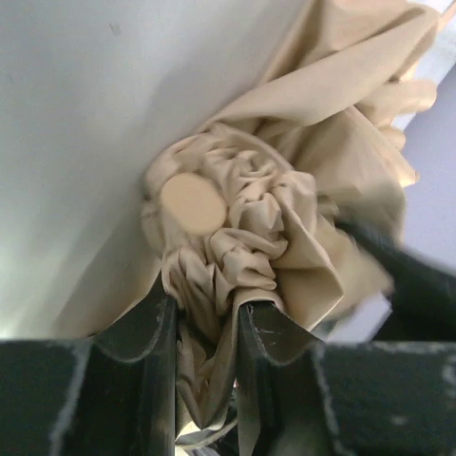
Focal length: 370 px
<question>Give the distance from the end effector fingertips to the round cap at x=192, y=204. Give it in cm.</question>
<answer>It measures 3.9 centimetres.</answer>
